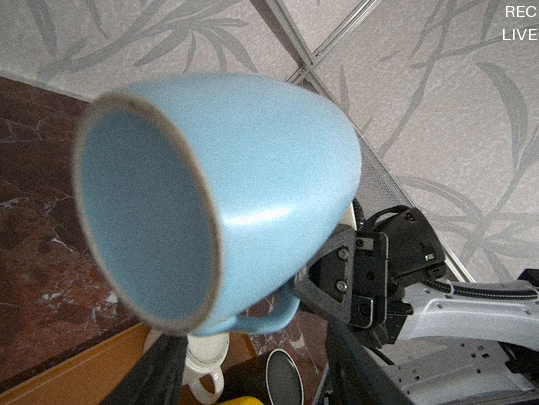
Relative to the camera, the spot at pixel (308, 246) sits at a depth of 8.0 cm.
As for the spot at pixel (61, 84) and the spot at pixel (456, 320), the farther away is the spot at pixel (61, 84).
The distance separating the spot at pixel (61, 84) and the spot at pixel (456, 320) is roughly 73.3 cm.
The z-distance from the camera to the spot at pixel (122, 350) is 27.1 cm.
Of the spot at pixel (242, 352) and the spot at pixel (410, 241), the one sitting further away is the spot at pixel (242, 352).
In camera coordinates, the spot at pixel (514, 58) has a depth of 59.1 cm.
